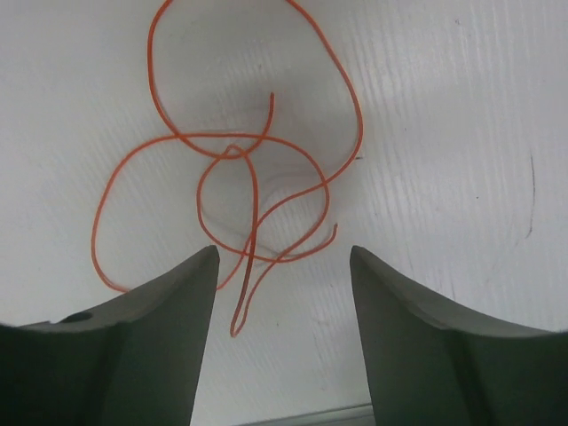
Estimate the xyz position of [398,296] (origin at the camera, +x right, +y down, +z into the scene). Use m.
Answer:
(0.030, 0.021, 0.090)

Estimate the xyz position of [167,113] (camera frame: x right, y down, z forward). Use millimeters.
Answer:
(-63, -56, 183)

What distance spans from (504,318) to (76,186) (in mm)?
273

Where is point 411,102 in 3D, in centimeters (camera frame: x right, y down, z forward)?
(6.3, -5.8, 17.2)

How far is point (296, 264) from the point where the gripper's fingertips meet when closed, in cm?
6.4

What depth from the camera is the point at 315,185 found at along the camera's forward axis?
0.190 m

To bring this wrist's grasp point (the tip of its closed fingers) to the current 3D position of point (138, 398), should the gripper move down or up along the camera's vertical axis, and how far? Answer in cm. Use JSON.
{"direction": "down", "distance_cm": 2.2}

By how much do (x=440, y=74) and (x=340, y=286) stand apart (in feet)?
0.423

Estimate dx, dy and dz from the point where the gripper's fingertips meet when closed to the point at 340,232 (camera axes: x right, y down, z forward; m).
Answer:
(0.034, -0.009, 0.052)

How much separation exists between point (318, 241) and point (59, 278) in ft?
0.574

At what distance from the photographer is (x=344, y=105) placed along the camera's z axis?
0.575 feet

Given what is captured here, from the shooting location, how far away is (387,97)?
172 mm

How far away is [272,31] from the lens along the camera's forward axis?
0.541ft

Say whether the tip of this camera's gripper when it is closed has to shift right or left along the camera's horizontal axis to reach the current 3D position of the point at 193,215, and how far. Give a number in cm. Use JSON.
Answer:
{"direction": "left", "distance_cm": 5.2}

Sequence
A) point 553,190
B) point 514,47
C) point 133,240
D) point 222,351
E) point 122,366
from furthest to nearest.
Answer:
point 222,351 → point 133,240 → point 553,190 → point 514,47 → point 122,366

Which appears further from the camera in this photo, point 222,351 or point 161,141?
point 222,351

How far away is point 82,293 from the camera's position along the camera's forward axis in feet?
0.765

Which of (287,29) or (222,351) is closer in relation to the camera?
(287,29)

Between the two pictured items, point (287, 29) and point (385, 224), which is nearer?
point (287, 29)

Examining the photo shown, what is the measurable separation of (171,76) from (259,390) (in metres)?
0.219

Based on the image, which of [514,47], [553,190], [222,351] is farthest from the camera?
[222,351]

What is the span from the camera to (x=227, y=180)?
19.5cm

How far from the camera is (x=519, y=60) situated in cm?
16.1

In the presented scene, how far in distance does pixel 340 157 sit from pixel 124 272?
0.155 meters

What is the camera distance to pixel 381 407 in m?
0.104

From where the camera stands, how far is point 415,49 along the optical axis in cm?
16.3

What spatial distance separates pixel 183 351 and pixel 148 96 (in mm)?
136
